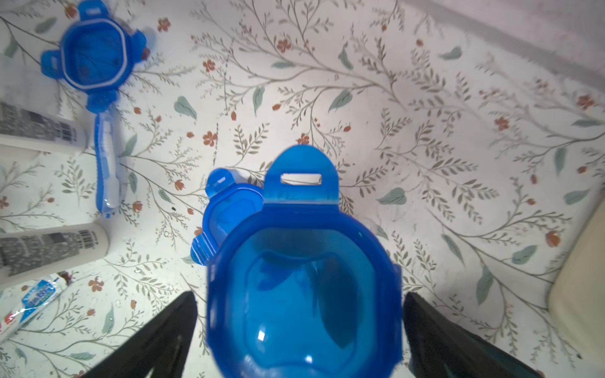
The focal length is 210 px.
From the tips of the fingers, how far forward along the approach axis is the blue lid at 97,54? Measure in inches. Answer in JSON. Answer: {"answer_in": 8.9}
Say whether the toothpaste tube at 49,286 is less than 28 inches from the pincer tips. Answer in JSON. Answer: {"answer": true}
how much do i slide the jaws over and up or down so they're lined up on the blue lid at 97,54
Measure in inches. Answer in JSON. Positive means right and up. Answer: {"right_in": -9.7, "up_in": 4.2}
